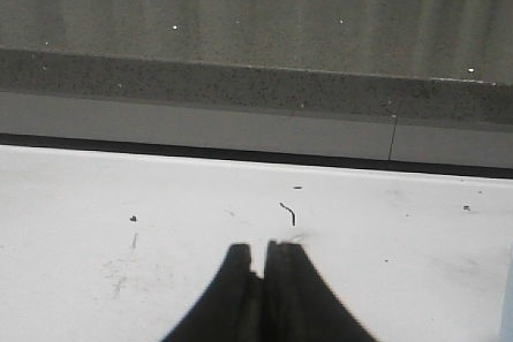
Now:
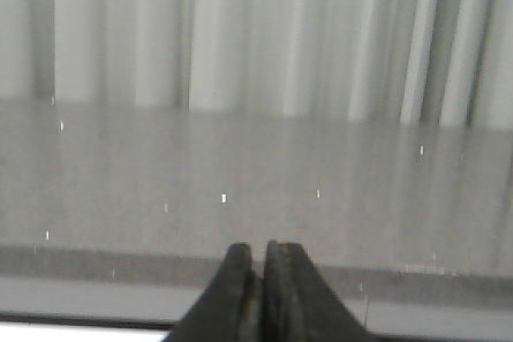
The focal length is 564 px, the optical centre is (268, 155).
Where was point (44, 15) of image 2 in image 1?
out of view
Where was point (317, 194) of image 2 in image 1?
[339, 22]
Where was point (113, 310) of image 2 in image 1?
[121, 126]
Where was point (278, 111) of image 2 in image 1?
out of view
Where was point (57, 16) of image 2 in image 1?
out of view
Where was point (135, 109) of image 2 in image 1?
out of view
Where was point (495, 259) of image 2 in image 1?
out of view
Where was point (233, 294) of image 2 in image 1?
on the gripper
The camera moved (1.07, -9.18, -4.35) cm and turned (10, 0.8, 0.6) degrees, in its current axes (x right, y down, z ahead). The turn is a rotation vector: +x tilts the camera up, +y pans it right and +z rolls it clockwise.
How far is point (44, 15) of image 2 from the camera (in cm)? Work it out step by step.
Match in image 1: out of view, so can't triangulate
Depth by eye ≈ 115.7 cm
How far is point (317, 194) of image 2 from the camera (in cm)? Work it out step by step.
Match in image 1: (339, 22)
Lens distortion: small
Corrected for the turn = (339, 22) rotated by (-10, -0.8, -0.6) degrees = (328, 122)
Shift in y = 122 - 194 = -72 px
Pixels from centre = 122 - 155 = -33 px
Depth = (focal length * move down - pixels from centre * move ahead) / shift = (564 * (-9.18) - (-33) * (-4.35)) / (-72) = (-5177.52 - 143.55) / (-72) = -5321.07 / (-72) = 73.9 cm
